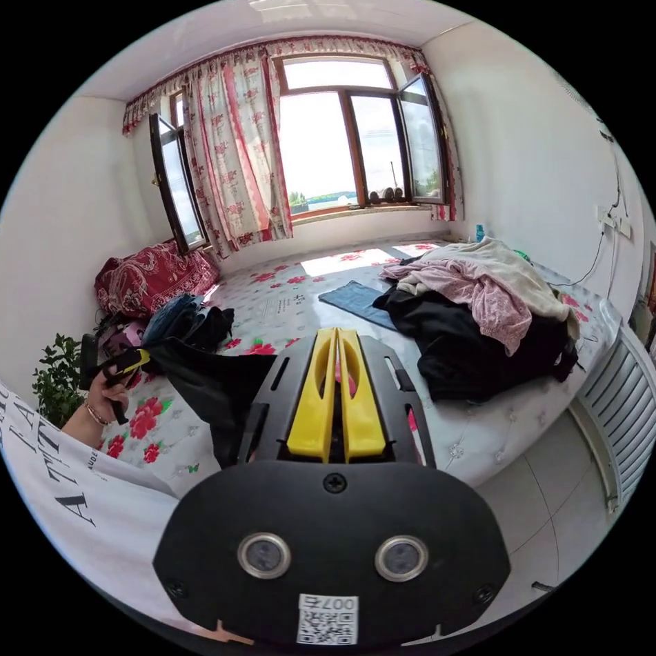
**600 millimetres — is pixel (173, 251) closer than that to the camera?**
No

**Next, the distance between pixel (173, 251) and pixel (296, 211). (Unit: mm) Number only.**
1365

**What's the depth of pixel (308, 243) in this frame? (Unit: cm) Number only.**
195.5

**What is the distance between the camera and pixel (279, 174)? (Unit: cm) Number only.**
152.2

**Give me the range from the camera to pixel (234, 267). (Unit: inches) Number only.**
76.0

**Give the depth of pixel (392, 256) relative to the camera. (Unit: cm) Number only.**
158.5

